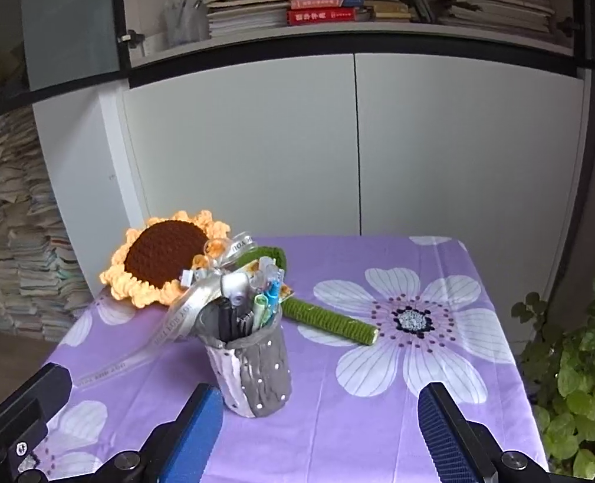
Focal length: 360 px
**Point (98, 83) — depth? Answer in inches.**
Around 24.5 in.

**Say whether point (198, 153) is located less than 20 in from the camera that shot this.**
No.

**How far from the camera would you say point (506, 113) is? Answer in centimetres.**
Around 64.2 cm.

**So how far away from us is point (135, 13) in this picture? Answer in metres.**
Around 0.698 m.

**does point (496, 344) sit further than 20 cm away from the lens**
Yes.

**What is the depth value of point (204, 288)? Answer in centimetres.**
Around 41.2 cm.

